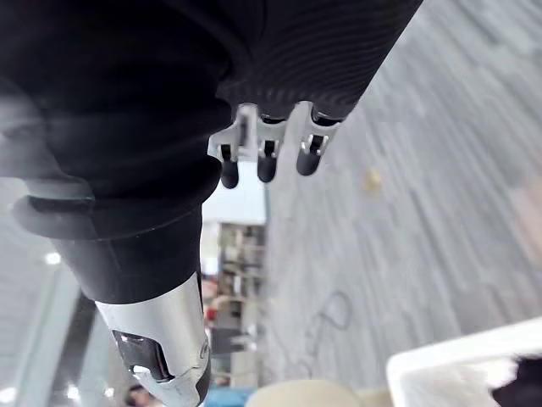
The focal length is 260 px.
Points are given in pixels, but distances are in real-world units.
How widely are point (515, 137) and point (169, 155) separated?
964 millimetres

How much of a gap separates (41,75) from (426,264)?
1.19 meters

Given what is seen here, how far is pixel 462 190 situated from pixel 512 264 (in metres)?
0.26

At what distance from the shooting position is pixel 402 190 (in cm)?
112.3

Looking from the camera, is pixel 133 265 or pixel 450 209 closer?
pixel 133 265

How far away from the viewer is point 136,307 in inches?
2.52

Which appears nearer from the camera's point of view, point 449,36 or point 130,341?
point 130,341

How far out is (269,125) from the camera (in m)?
0.13

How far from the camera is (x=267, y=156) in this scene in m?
0.17

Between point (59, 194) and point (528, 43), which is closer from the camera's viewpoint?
point (59, 194)

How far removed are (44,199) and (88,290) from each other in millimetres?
25

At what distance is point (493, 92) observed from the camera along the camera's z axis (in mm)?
735

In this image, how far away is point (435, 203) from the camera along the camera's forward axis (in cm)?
94.5

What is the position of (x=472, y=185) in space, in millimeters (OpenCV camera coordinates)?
(659, -90, 804)

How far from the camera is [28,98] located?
35 mm

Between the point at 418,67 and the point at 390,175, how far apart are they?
1.458ft

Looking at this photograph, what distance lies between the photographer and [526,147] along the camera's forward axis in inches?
25.79

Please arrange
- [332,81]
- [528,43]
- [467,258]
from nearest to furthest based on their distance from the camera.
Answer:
[332,81], [528,43], [467,258]

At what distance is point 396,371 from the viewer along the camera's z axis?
1.141 feet

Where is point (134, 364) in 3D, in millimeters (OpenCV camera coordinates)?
(-38, 43, 74)

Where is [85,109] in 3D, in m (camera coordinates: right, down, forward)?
(-0.027, -0.016, 0.038)

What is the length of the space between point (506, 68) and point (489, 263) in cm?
55.9

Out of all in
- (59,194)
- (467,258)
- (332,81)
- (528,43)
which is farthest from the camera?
(467,258)
